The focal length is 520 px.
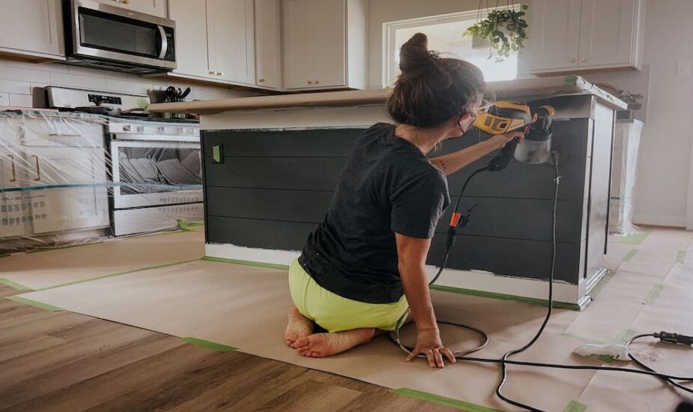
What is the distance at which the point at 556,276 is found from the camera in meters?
1.96

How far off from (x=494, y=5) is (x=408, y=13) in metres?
0.83

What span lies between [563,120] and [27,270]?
8.38 ft

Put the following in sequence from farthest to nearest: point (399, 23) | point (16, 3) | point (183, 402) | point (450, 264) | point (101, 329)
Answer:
point (399, 23) > point (16, 3) > point (450, 264) > point (101, 329) > point (183, 402)

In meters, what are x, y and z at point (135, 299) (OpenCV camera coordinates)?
(-0.83, 0.37, 2.09)

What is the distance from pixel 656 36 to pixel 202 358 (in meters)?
4.20

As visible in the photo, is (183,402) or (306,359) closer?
(183,402)

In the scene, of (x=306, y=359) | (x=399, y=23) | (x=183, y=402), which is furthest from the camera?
(x=399, y=23)

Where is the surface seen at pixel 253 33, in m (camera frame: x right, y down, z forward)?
(-0.90, -1.68, 5.11)

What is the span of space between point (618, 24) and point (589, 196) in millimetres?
2558

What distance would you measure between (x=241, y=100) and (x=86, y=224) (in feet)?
5.51

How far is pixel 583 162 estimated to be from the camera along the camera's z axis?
1888 mm

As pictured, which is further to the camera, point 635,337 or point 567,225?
point 567,225

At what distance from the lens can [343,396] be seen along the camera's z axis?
1.24 m

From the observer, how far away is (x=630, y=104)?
3.98 metres

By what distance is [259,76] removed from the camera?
5205mm

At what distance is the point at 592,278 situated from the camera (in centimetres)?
219

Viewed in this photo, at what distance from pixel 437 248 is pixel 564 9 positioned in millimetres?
2854

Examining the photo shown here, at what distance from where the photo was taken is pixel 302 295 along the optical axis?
1.58 meters

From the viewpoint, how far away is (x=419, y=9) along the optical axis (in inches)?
197

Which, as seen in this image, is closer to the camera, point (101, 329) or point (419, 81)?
point (419, 81)

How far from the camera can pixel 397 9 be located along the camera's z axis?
16.8 ft

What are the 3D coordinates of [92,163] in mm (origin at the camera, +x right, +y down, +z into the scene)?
(-1650, -277, 3455)
